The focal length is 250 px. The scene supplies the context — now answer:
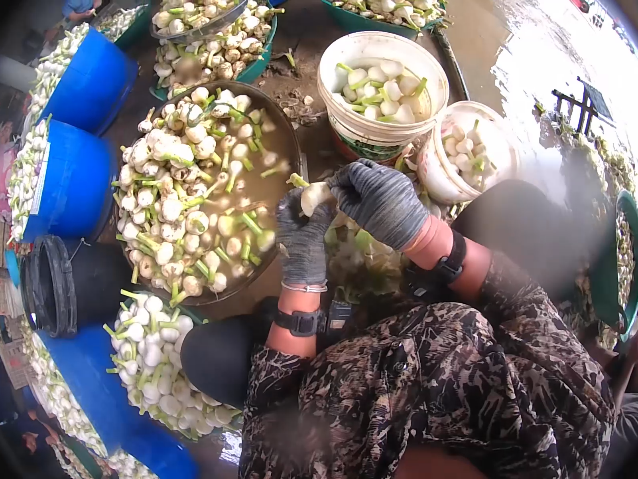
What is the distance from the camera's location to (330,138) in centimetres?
72.6

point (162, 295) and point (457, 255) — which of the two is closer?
point (457, 255)

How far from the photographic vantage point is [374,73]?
0.521 m

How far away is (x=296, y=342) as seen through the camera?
314mm

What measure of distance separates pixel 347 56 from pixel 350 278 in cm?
58.6

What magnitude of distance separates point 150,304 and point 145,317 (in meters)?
0.051

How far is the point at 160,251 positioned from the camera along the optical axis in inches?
19.97

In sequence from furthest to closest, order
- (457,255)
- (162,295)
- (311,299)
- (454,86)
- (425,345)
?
(454,86) → (162,295) → (311,299) → (457,255) → (425,345)

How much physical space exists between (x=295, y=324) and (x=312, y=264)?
0.084 m

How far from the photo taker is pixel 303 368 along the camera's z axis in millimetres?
308

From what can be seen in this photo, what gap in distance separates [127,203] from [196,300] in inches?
12.65

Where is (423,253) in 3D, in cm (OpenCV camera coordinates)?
(12.5, 1.6, 27.6)

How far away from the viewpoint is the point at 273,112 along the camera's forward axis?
0.551 m

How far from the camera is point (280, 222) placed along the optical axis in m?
0.332

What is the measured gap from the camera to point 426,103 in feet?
1.718

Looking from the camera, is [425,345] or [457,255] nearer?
[425,345]

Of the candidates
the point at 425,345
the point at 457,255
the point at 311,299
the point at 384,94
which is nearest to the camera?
the point at 425,345

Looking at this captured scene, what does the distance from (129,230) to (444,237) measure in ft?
2.370

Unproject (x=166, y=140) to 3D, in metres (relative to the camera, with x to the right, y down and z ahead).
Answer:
(-0.355, -0.233, 0.456)

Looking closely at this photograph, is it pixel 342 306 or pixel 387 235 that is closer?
pixel 387 235

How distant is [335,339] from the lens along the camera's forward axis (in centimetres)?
34.3

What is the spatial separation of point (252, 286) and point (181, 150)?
50.2 cm

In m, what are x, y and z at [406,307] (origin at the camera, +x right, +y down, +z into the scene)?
(0.138, 0.107, 0.362)
